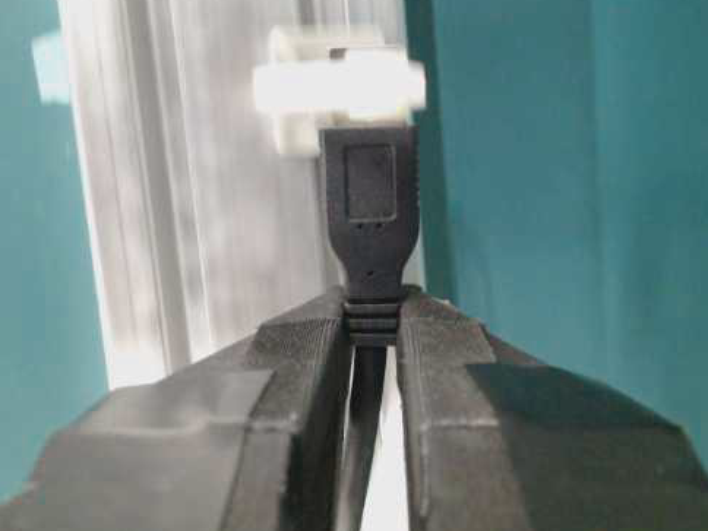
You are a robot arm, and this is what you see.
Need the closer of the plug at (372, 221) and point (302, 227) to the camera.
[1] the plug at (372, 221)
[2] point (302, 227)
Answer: 1
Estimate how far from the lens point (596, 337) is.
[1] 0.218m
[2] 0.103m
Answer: 1
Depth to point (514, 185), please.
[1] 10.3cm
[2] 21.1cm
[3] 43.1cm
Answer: 2
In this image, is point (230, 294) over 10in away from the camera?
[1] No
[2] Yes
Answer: 1
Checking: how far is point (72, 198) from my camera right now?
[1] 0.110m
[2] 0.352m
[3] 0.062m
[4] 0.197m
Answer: 4
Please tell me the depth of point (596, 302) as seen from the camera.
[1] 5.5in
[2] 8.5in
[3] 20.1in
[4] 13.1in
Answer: 2
